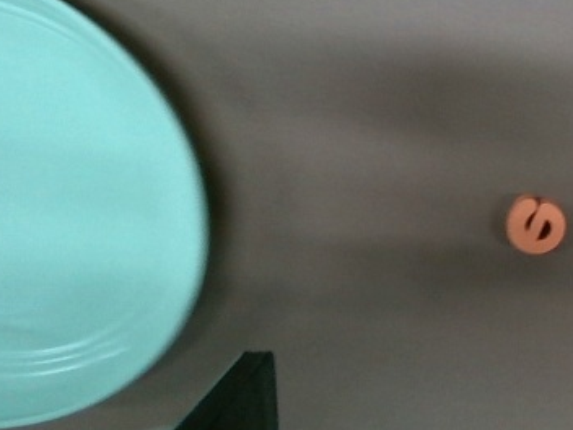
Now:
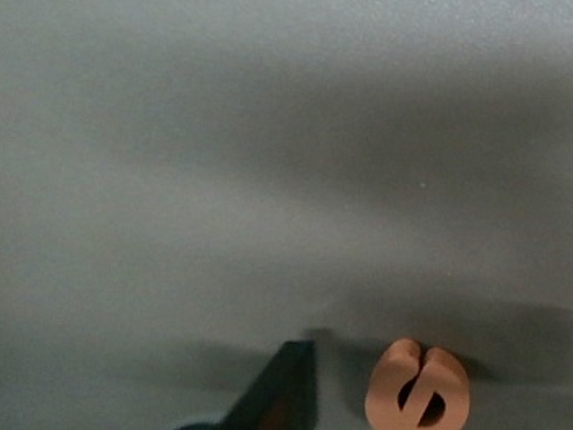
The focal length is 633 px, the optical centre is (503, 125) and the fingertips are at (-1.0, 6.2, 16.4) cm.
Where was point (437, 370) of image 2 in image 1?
[547, 207]
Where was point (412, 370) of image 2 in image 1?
[533, 208]
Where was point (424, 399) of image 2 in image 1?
[540, 224]
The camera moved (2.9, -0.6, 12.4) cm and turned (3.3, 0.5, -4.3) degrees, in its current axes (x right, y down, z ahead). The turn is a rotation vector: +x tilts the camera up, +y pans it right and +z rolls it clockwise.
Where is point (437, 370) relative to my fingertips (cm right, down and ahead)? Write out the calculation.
In image 1: (547, 207)
Lens distortion: small
Without the rotation = (547, 207) rotated by (-3.3, -0.5, 4.3) degrees = (534, 247)
Parallax in y = 247 − 370 = -123 px
Pixels from centre = 247 − 125 = 122 px
Depth = (focal length × move down − pixels from centre × move ahead) / parallax = (633 × (-0.6) − 122 × 12.4) / (-123) = (-379.8 − 1512.8) / (-123) = -1892.6 / (-123) = 15.4 cm
Right of the camera = (x − centre x) × depth / focal length = (437 − 503) × 15.4 / 633 = -1.6 cm
Down from the camera = (y − centre y) × depth / focal length = (370 − 125) × 15.4 / 633 = 6.0 cm
Offset = (right, down, depth) − fingertips = (-1.6, 6.0, 15.4) − (-1.0, 6.2, 16.4) = (-0.6, -0.2, -1.0) cm
Between the fingers? yes
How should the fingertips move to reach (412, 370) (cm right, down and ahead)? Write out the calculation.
In image 1: (533, 208)
Lens distortion: small
Without the rotation = (533, 208) rotated by (-3.3, -0.5, 4.3) degrees = (520, 247)
Parallax in y = 247 − 370 = -123 px
Pixels from centre = 247 − 125 = 122 px
Depth = (focal length × move down − pixels from centre × move ahead) / parallax = (633 × (-0.6) − 122 × 12.4) / (-123) = (-379.8 − 1512.8) / (-123) = -1892.6 / (-123) = 15.4 cm
Right of the camera = (x − centre x) × depth / focal length = (412 − 503) × 15.4 / 633 = -2.2 cm
Down from the camera = (y − centre y) × depth / focal length = (370 − 125) × 15.4 / 633 = 6.0 cm
Offset = (right, down, depth) − fingertips = (-2.2, 6.0, 15.4) − (-1.0, 6.2, 16.4) = (-1.2, -0.2, -1.0) cm
Between the fingers? yes
